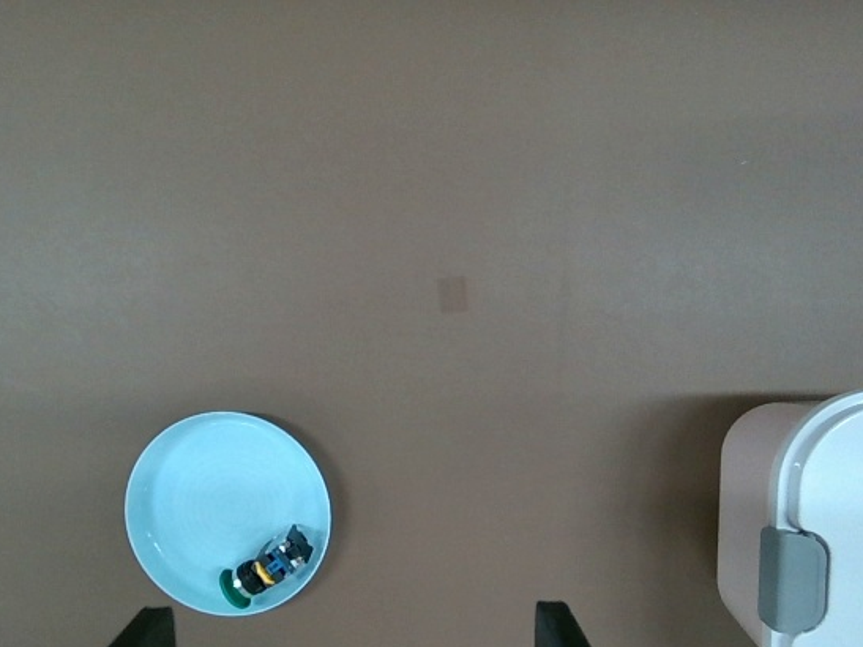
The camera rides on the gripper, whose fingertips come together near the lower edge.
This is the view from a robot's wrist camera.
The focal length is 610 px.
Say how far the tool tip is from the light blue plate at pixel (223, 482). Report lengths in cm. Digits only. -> 41.4
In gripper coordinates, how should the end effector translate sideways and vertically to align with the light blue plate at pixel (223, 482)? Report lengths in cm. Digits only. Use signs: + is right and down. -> -14.8, 5.8
